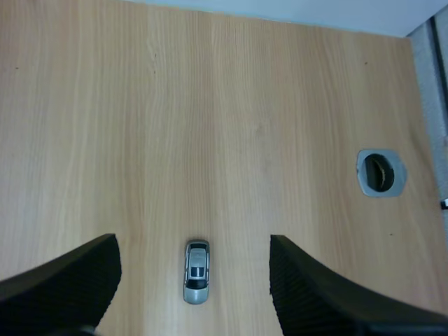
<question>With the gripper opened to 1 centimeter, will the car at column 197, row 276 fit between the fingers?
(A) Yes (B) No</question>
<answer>B</answer>
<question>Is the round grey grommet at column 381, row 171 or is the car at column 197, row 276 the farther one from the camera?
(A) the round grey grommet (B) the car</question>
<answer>A</answer>
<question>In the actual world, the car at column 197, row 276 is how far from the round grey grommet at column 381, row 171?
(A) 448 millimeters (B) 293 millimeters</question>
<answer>B</answer>
